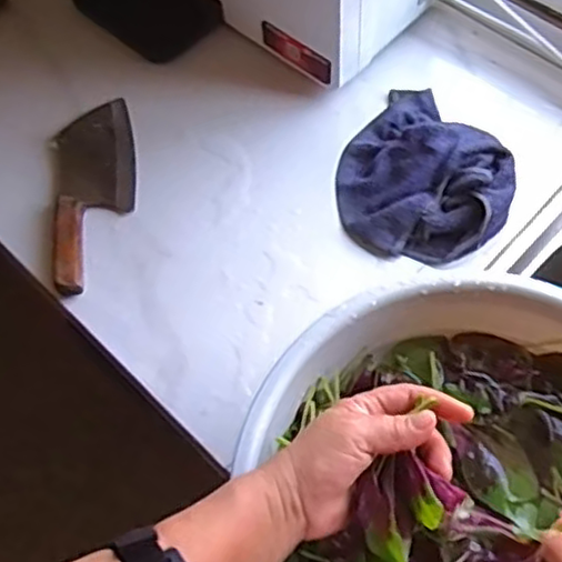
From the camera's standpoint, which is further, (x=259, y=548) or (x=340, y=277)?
(x=340, y=277)

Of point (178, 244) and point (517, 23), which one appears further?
point (517, 23)

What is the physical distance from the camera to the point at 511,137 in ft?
2.536

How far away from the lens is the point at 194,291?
0.693m

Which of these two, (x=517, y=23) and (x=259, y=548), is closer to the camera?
(x=259, y=548)

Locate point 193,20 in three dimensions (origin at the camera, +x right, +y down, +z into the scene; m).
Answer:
(-0.103, -0.311, 0.853)

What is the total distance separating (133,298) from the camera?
692mm

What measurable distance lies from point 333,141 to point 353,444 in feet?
1.337

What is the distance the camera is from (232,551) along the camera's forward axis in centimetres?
42.5

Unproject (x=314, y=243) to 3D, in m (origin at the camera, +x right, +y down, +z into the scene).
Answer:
(0.035, -0.038, 0.718)

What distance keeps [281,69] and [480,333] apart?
39.9 cm

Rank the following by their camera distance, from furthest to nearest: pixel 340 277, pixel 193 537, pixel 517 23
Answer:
pixel 517 23 > pixel 340 277 > pixel 193 537

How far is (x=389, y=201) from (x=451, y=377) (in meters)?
0.219

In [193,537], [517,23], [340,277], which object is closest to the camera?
[193,537]

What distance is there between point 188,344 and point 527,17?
0.522 metres

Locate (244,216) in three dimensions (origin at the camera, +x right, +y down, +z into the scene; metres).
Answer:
(-0.035, -0.067, 0.734)

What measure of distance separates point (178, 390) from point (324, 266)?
181mm

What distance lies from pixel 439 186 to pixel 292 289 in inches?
6.93

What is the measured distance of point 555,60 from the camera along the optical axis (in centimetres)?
78.9

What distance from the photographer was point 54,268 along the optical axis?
69.3 centimetres

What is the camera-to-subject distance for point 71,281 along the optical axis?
69.0 centimetres

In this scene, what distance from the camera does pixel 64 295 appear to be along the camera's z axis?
69.3 centimetres

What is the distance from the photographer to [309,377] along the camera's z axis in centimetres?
54.4
